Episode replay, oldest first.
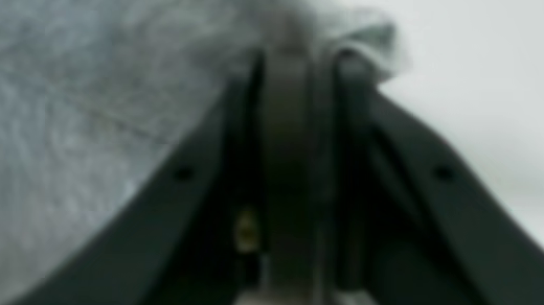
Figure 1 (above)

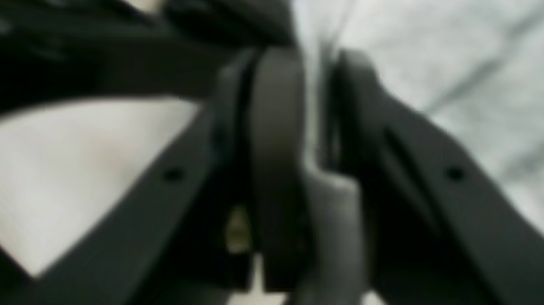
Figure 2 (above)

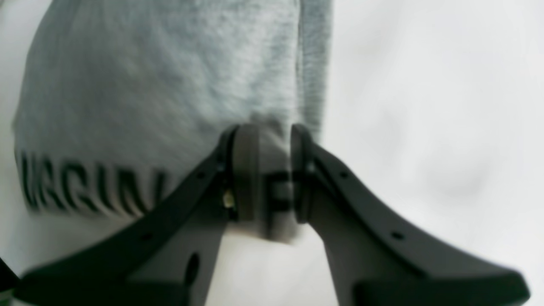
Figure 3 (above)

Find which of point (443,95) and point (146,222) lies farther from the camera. Point (443,95).
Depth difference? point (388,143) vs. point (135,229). 8.1 centimeters.
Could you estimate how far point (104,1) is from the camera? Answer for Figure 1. 12.5 centimeters.
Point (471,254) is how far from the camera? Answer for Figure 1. 6.6 centimeters.
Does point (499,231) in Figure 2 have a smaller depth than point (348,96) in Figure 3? Yes.
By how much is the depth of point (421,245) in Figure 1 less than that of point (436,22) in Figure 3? 6.2 centimeters.
